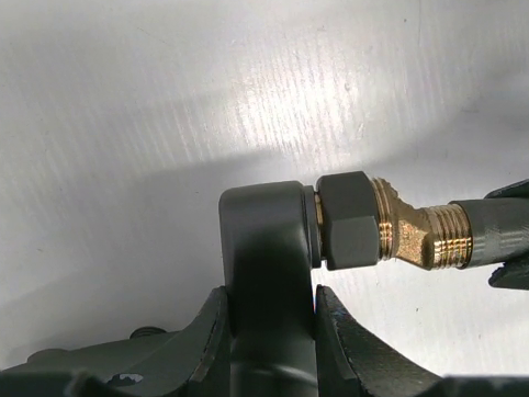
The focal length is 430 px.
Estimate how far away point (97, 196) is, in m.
0.181
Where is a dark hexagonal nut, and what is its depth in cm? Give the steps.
Location: (346, 195)
Endpoints: (345, 173), (354, 266)
Apparent span = sqrt((354 - 345)^2 + (266 - 173)^2) = 93 px
Actual span ≈ 2.8 cm
Distance = focal length * actual span / apparent span = 430 * 2.8 / 93 = 12.9 cm
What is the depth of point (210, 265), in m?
0.199
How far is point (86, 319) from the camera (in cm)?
19.5
